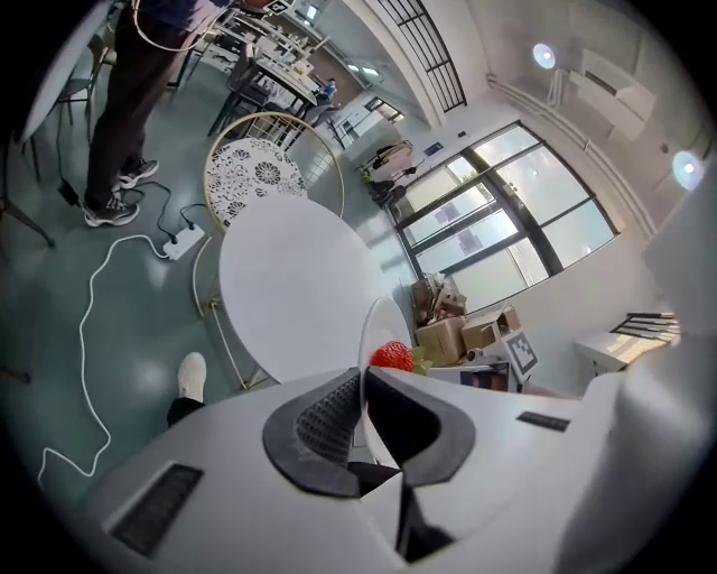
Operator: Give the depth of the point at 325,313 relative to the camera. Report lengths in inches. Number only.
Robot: 12.3
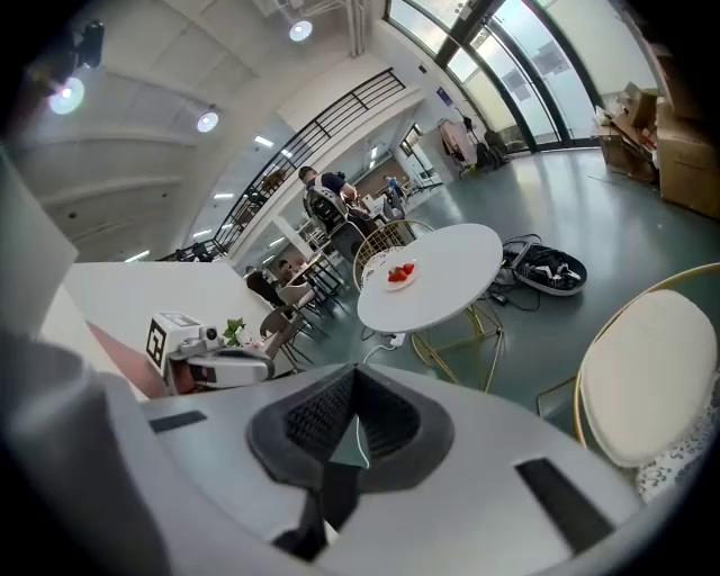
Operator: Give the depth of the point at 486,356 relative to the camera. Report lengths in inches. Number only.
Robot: 28.4
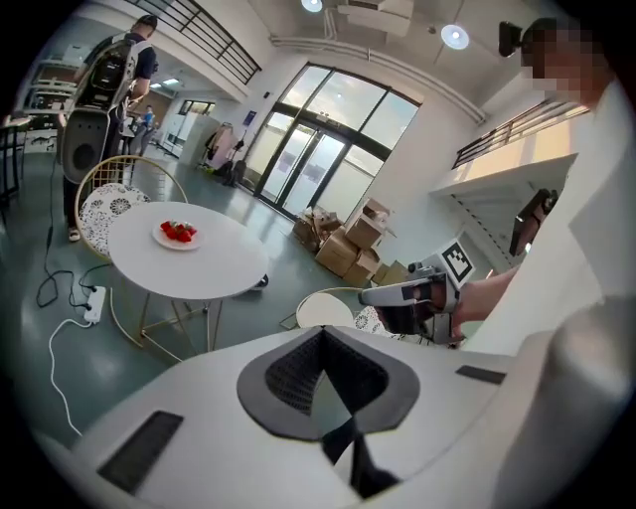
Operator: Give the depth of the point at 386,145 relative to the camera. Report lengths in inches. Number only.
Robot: 117.8
